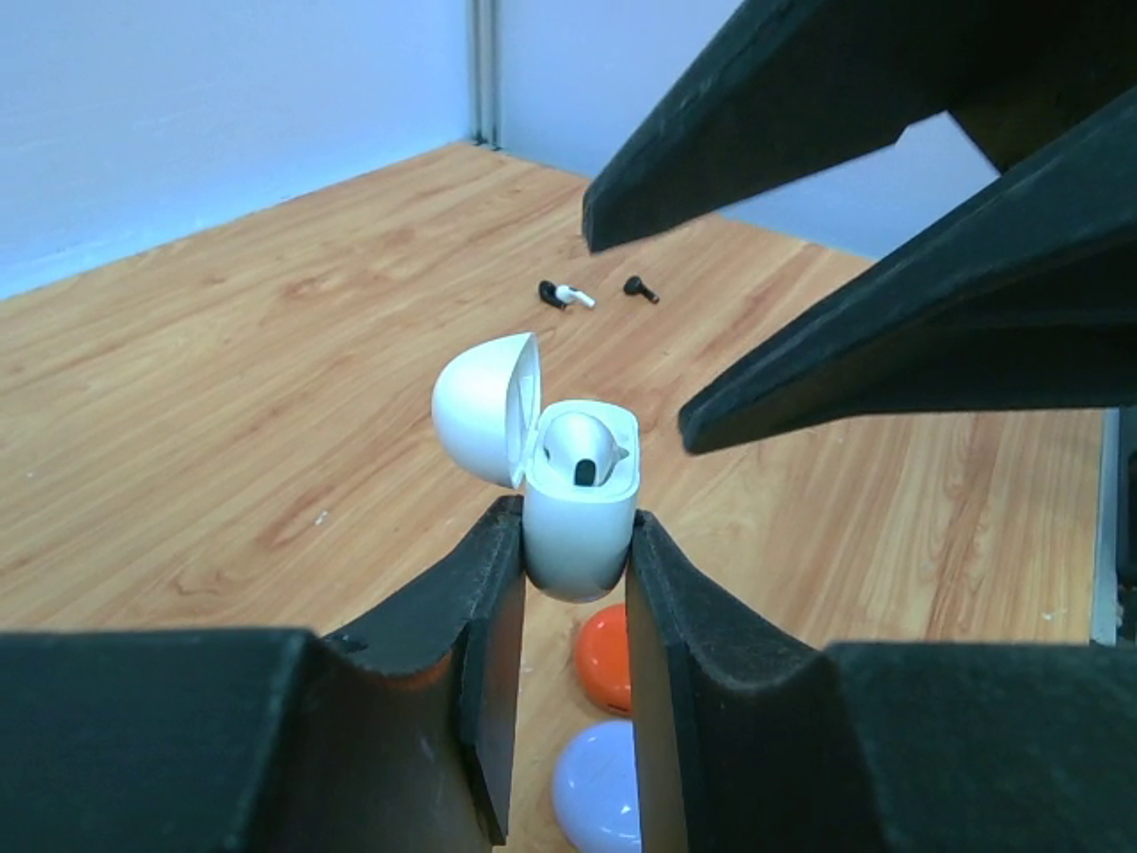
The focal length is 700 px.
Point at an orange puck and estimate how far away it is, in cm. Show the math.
Position in the image: (608, 658)
Edges: (599, 612), (603, 710)
Size in the image = √((603 − 599)² + (710 − 612)²) = 98 px
Actual size ≈ 4.0 cm
Depth = focal length × actual size / size in the image = 700 × 4.0 / 98 = 28.6 cm
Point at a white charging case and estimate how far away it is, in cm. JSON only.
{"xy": [581, 507], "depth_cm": 11.5}
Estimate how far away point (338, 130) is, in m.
0.732
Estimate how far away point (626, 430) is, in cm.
13.9
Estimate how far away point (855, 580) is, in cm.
34.9
